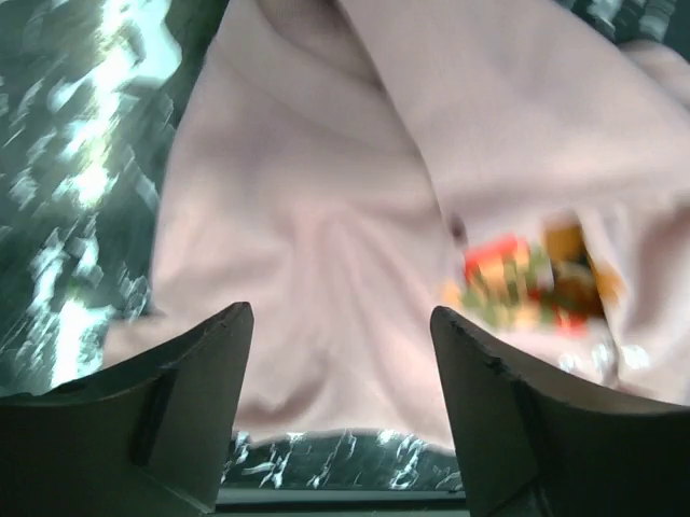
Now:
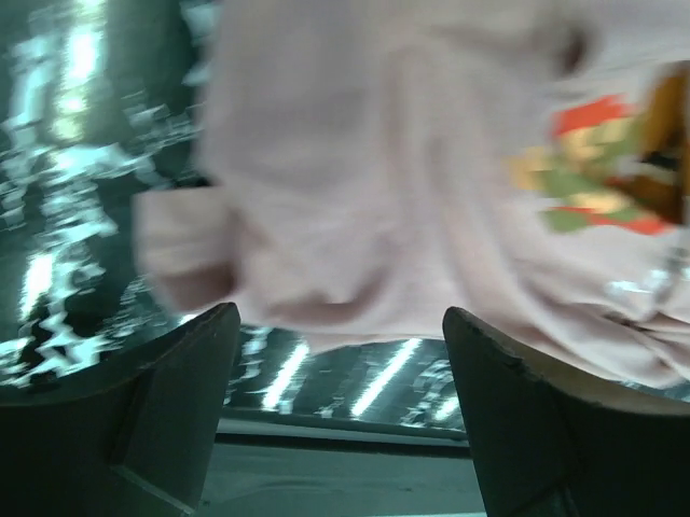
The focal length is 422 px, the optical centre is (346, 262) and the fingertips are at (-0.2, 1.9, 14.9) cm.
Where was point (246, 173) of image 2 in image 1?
[186, 307]
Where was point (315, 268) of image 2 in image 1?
[252, 381]
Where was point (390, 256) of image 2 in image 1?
[320, 371]
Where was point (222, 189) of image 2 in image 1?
[167, 319]
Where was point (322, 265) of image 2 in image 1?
[258, 378]
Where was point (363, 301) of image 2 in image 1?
[298, 404]
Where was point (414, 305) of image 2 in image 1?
[348, 403]
